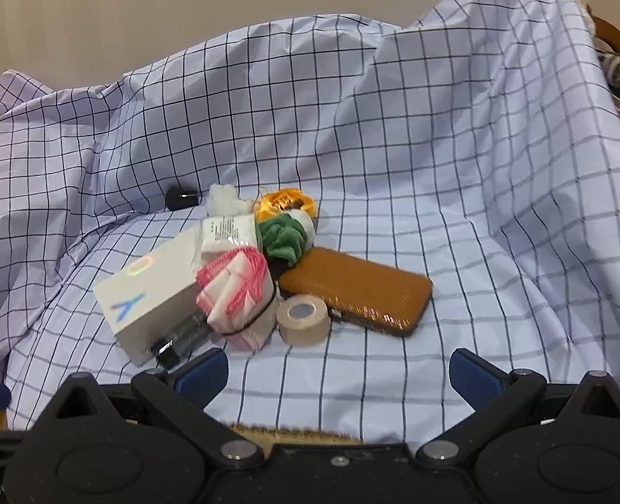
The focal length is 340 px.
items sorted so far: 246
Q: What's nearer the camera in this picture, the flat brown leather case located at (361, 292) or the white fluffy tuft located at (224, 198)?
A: the flat brown leather case
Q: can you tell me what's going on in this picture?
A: a gripper is facing a small pile of things, including a white box, a brown case, a roll of tape and some bundled cloths, on a white checked sheet.
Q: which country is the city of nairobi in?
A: nairobi is in kenya.
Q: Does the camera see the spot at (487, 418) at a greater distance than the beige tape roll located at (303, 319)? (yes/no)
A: no
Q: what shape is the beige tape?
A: a round ring
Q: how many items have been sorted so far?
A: 246 items have been sorted so far.
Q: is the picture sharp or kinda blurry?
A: it's a bit soft, but the objects are still easy to make out.
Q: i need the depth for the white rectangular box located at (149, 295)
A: 32 cm
